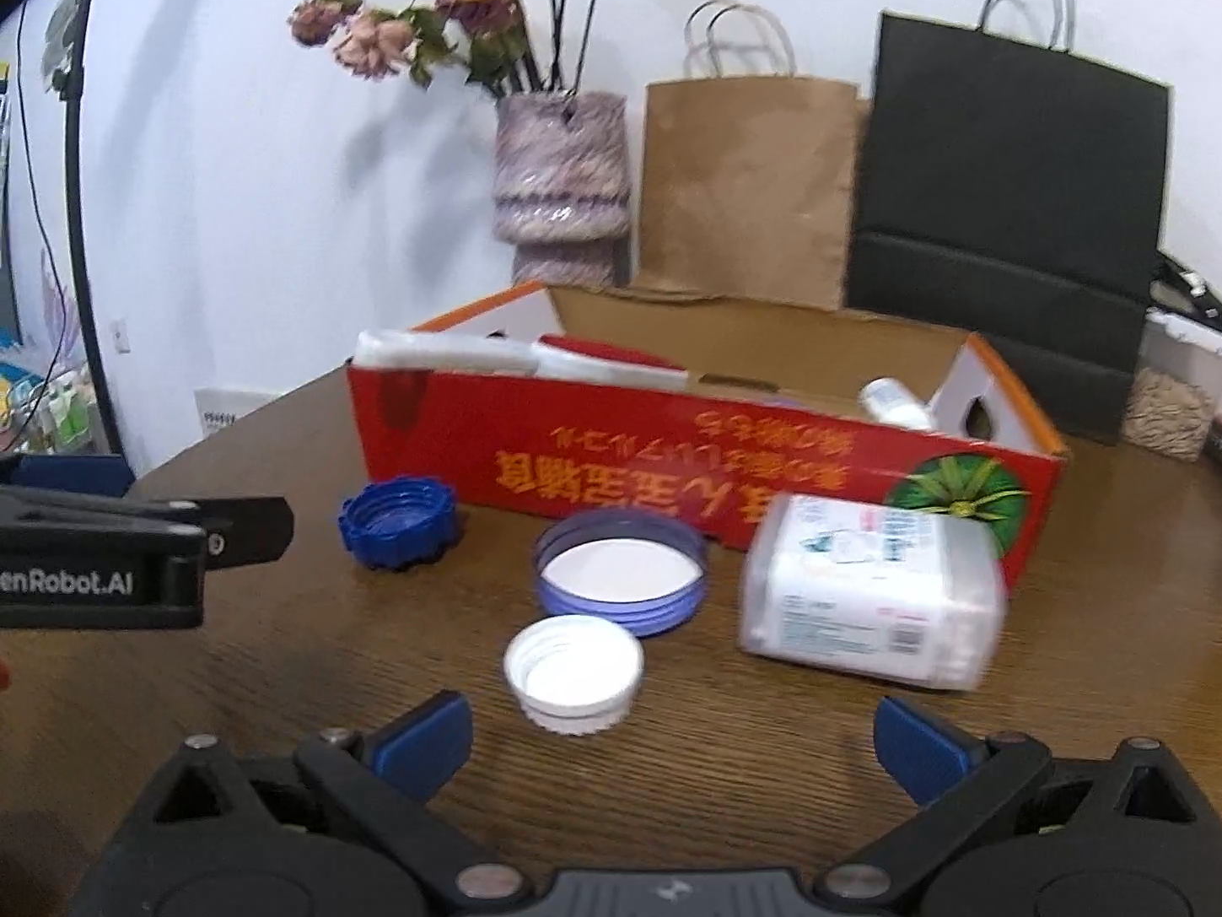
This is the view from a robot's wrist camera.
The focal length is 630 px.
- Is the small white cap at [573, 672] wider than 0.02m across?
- yes
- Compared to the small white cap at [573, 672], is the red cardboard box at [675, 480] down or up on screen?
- up
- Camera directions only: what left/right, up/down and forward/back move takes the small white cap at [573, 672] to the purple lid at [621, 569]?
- right by 0.009m, up by 0.029m, forward by 0.063m
